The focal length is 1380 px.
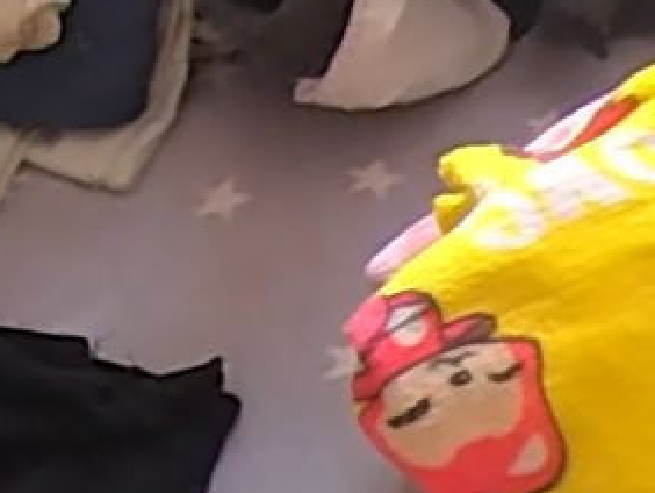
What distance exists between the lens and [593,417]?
0.542 meters

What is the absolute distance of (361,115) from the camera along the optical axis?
2.754 ft

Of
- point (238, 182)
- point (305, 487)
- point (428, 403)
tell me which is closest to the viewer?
point (428, 403)

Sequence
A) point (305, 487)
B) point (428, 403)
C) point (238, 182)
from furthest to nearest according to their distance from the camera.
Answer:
point (238, 182) > point (305, 487) > point (428, 403)

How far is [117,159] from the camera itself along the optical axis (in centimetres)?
83.2

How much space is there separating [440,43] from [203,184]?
0.168 m

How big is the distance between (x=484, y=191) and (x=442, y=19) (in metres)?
0.257

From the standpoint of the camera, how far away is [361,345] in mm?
575

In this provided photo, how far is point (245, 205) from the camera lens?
0.818 m

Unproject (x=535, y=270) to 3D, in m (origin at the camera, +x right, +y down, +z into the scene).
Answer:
(0.084, 0.010, 0.572)

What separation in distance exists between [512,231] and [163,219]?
287 mm

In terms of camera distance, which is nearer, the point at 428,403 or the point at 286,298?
the point at 428,403

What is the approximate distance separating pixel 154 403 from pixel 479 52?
0.321 metres

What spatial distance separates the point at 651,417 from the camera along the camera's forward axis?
536 millimetres

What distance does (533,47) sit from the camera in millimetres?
899

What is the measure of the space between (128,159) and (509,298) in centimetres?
33.6

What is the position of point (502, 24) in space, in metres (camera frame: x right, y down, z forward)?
(0.112, -0.143, 0.900)

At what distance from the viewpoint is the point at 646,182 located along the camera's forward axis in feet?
1.941

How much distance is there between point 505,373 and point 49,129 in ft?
1.264

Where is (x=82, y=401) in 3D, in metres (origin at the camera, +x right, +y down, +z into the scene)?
(-0.127, 0.080, 0.711)

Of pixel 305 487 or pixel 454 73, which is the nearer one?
pixel 305 487

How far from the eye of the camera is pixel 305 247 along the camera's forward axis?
0.801 metres
